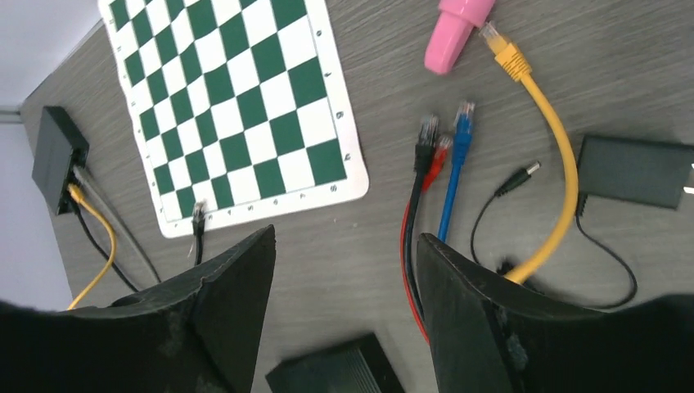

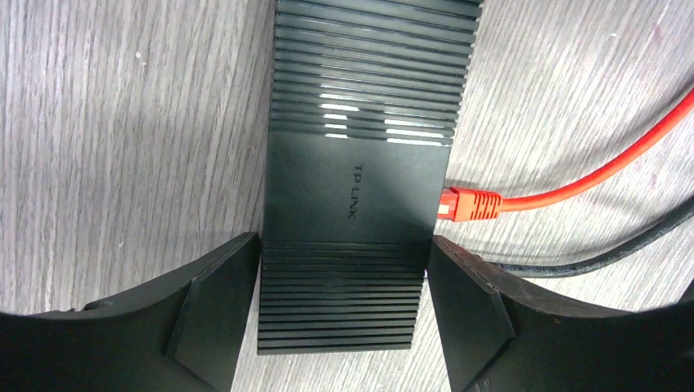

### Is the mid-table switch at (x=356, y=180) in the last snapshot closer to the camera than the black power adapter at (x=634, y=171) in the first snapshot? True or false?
True.

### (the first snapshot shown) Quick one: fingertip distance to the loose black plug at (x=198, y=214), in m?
0.322 m.

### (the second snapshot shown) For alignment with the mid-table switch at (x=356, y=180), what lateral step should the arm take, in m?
0.007 m right.

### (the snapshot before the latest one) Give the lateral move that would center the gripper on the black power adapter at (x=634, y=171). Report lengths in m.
0.158 m right.

